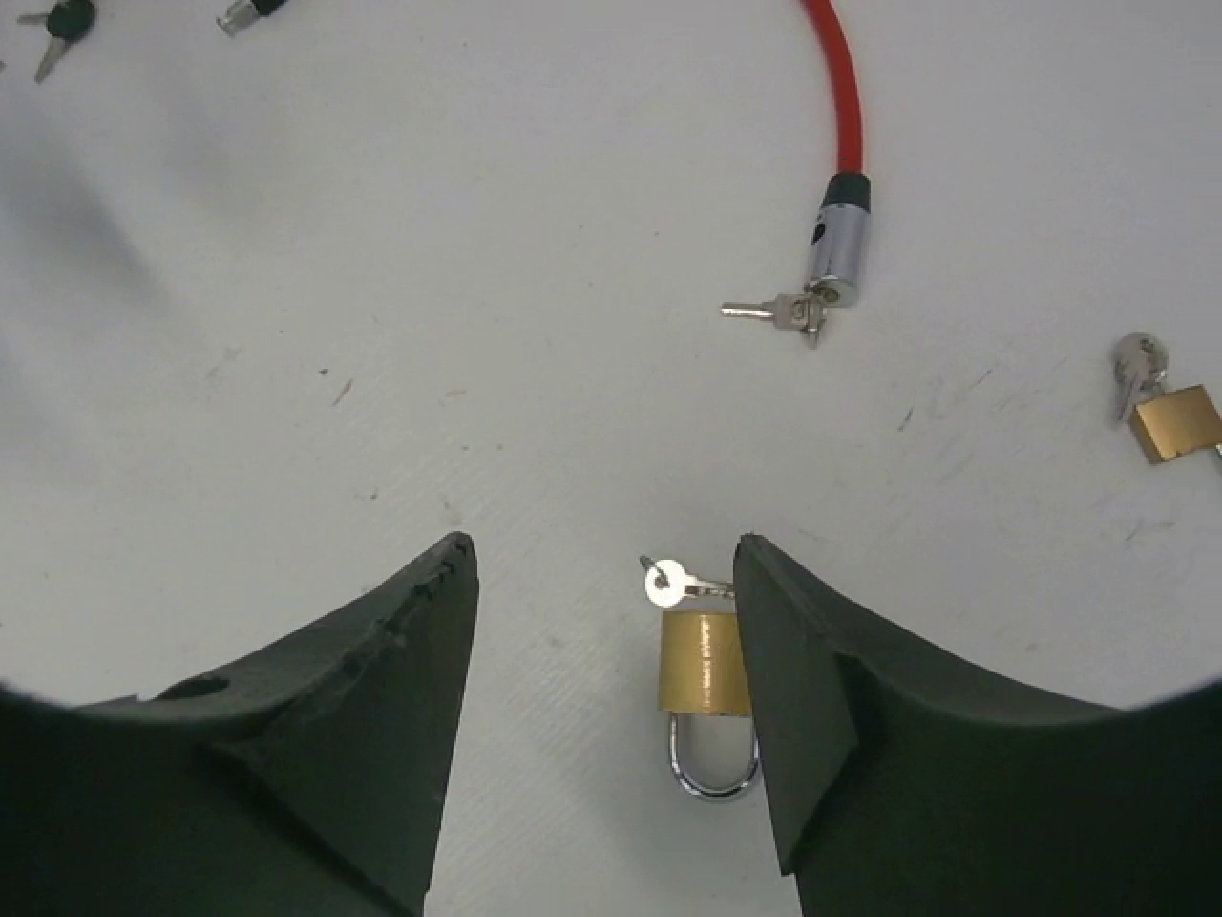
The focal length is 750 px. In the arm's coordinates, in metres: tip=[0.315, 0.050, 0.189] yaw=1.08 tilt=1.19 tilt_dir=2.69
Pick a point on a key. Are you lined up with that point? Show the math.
Key: at (669, 583)
Where the gripper would land, going straight down: (653, 630)
Error right in the picture ≈ 0.008 m
Error up in the picture ≈ 0.020 m
Picture right, in the arm's axes = (cos(yaw), sin(yaw)) = (cos(1.08), sin(1.08)) = (0.471, 0.882)
Picture up, in the arm's axes = (-sin(yaw), cos(yaw)) = (-0.882, 0.471)
Move = error right × picture right + error up × picture up = 0.008 × (0.471, 0.882) + 0.020 × (-0.882, 0.471) = (-0.014, 0.016) m
New position = tip + move = (0.315, 0.050) + (-0.014, 0.016) = (0.301, 0.066) m
Length of the move = √((-0.014)² + 0.016²) = 0.021 m
Lined up (within 0.02 m)? 0.021 ≥ 0.02, so no
